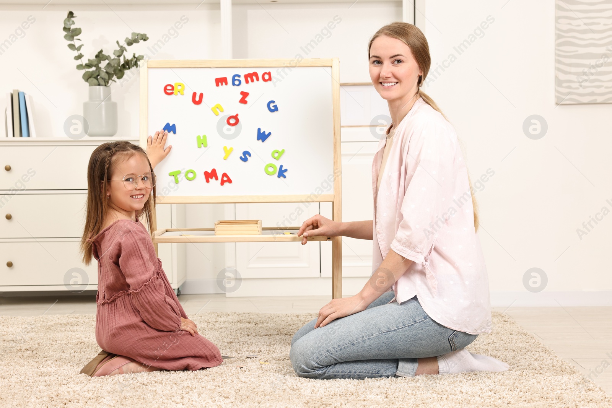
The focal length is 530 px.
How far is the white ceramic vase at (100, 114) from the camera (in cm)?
274.4
